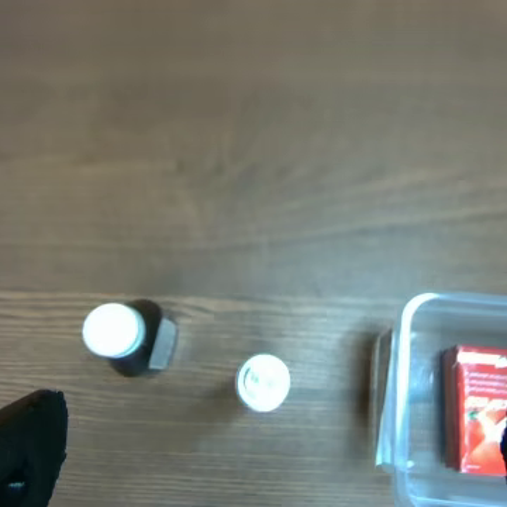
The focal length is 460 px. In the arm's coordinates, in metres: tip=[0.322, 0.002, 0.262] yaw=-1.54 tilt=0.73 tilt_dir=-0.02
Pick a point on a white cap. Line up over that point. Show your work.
White cap: pixel (264, 378)
Where the gripper would land: (266, 393)
Error right in the picture: about -0.002 m
Error up in the picture: about 0.011 m
Picture right, in the arm's axes = (cos(yaw), sin(yaw)) = (cos(-1.54), sin(-1.54)) = (0.031, -1.000)
Picture up, in the arm's axes = (-sin(yaw), cos(yaw)) = (1.000, 0.031)
Move = error right * picture right + error up * picture up = -0.002 * (0.031, -1.000) + 0.011 * (1.000, 0.031) = (0.011, 0.002) m
New position = tip + move = (0.322, 0.002) + (0.011, 0.002) = (0.333, 0.004) m
Distance to move = sqrt(0.011^2 + 0.002^2) = 0.011 m
Lined up before the move (within 0.02 m)? 0.011 < 0.02, so yes
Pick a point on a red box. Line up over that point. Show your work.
Red box: pixel (496, 378)
Where the gripper would land: (266, 393)
Error right in the picture: about 0.168 m
Error up in the picture: about 0.012 m
Picture right, in the arm's axes = (cos(yaw), sin(yaw)) = (cos(-1.54), sin(-1.54)) = (0.031, -1.000)
Picture up, in the arm's axes = (-sin(yaw), cos(yaw)) = (1.000, 0.031)
Move = error right * picture right + error up * picture up = 0.168 * (0.031, -1.000) + 0.012 * (1.000, 0.031) = (0.017, -0.168) m
New position = tip + move = (0.322, 0.002) + (0.017, -0.168) = (0.339, -0.166) m
Distance to move = sqrt(0.017^2 + (-0.168)^2) = 0.169 m
Lined up before the move (within 0.02 m)? 0.169 >= 0.02, so no
